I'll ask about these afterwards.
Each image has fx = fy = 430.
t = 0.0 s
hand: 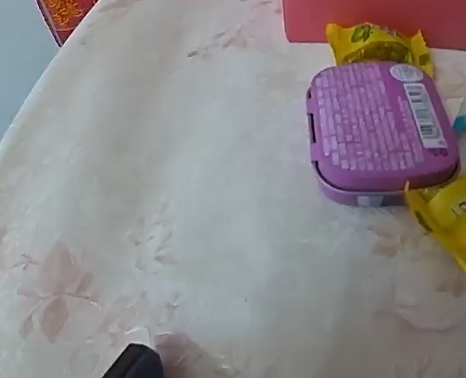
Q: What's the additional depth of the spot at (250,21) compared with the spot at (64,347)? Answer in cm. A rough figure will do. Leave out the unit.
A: 8
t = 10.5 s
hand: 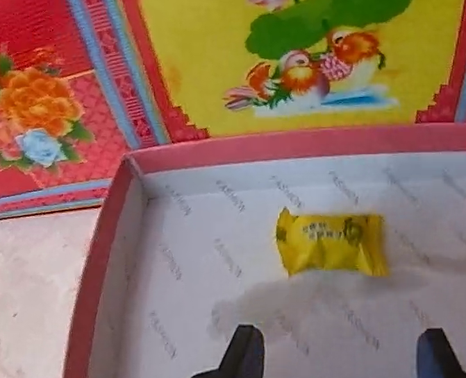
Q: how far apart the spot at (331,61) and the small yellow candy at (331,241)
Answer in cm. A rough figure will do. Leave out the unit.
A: 7
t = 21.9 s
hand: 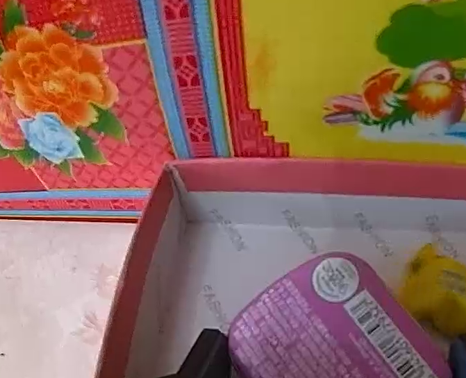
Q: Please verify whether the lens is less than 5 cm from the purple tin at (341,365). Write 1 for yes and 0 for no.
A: 0
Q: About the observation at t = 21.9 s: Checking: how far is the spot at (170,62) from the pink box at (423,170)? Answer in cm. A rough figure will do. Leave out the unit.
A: 9
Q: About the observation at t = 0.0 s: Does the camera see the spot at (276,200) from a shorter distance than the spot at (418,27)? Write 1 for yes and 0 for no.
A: 1
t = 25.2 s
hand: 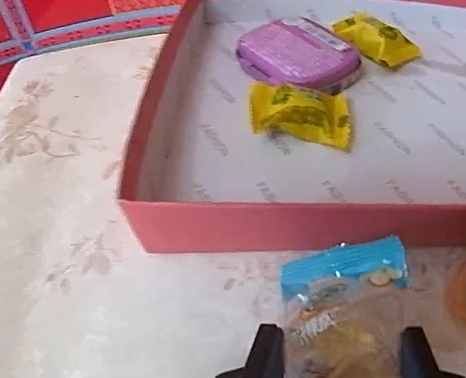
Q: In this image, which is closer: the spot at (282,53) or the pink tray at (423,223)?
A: pink tray at (423,223)
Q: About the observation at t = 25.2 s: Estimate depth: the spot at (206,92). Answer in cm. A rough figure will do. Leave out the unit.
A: 21
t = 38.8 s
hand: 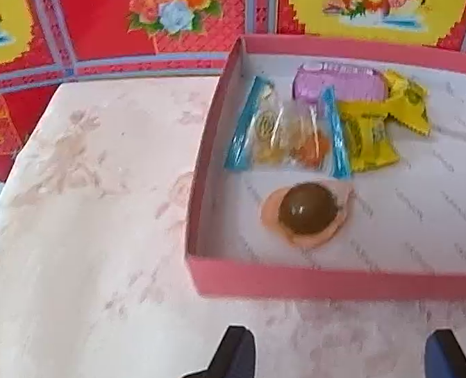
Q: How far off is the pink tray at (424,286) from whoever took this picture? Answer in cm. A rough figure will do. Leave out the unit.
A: 16
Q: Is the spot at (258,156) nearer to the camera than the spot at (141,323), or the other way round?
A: spot at (141,323)
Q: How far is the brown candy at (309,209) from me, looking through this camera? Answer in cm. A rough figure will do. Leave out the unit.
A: 19
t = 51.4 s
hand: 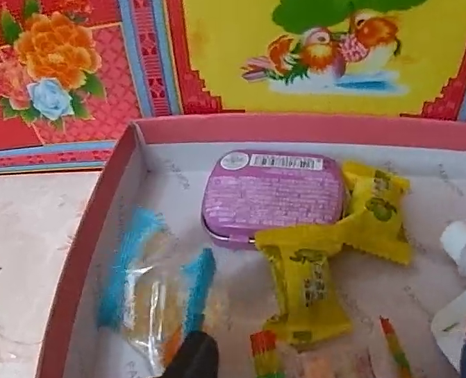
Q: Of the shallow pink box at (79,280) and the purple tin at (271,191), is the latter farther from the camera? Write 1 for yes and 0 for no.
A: 1
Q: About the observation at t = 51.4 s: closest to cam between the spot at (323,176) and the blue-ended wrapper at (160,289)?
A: blue-ended wrapper at (160,289)
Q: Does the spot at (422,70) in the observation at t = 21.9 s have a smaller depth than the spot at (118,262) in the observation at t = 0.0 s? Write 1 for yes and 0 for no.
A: 1
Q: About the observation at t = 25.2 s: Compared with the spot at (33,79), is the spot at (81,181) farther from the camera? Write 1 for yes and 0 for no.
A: 0
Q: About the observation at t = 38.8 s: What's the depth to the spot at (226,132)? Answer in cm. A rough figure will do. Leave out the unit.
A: 24
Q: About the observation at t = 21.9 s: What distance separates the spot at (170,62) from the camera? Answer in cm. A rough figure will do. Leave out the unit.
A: 12
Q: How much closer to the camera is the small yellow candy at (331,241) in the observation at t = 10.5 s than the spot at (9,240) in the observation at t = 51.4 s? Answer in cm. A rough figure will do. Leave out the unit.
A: 4
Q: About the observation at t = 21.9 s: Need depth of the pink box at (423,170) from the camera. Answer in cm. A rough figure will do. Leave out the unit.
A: 13
